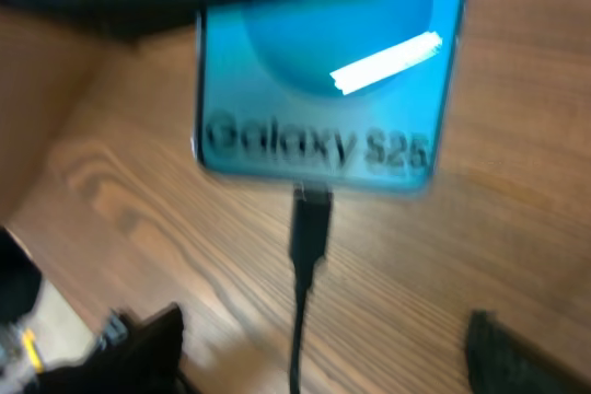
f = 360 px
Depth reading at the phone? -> 0.093 m
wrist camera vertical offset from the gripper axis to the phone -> up by 0.062 m
